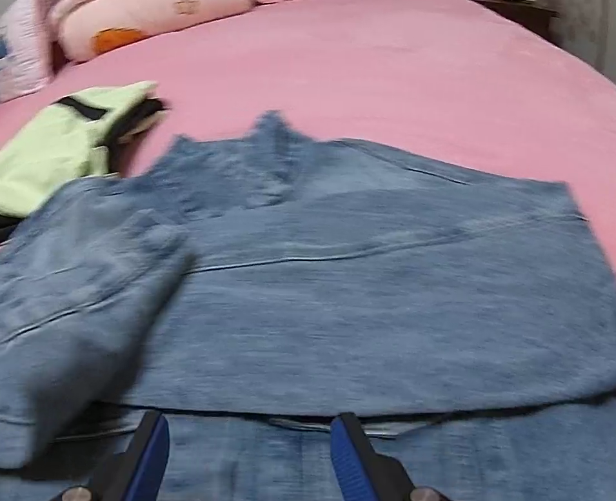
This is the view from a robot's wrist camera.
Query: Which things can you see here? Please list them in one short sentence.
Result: I can see a denim garment, a pale green and black cloth item, pillows or cushions, a bed cover and two gripper fingers.
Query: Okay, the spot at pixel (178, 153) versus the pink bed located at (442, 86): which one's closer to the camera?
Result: The spot at pixel (178, 153)
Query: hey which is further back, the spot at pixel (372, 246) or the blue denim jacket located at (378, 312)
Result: The spot at pixel (372, 246)
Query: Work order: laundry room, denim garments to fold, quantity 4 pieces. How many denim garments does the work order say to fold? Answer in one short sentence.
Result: The work order says to fold 4 pieces.
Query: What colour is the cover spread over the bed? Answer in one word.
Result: Pink
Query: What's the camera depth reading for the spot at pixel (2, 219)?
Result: ~0.361 metres
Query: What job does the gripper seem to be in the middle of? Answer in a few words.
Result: Folding a garment
